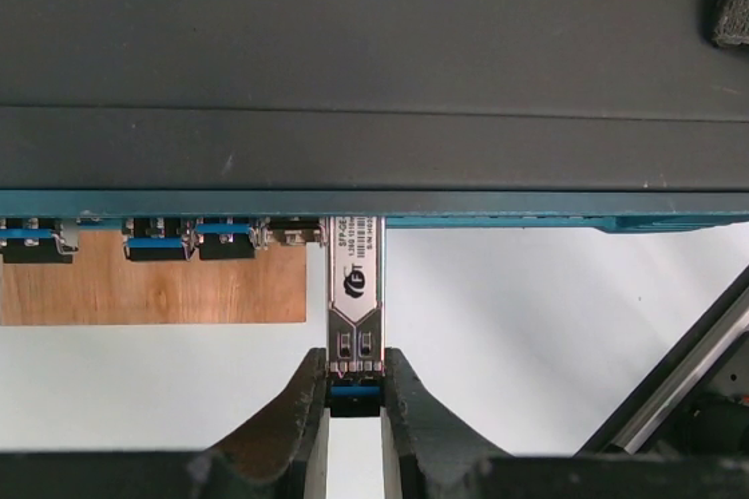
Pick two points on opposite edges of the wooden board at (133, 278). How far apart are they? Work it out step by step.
Actual size: about 22.0 cm
Edge pixels: (2, 278), (305, 278)
Size in pixels = 305 - 2 = 303 px
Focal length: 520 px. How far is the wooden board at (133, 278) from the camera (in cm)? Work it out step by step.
Depth = focal length * actual size / size in pixels = 520 * 22.0 / 303 = 37.8 cm
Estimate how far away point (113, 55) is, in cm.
10.0
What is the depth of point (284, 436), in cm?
8.3
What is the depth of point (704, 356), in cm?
46.6
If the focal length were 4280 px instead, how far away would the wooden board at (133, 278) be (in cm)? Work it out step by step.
Depth = focal length * actual size / size in pixels = 4280 * 22.0 / 303 = 310.8 cm
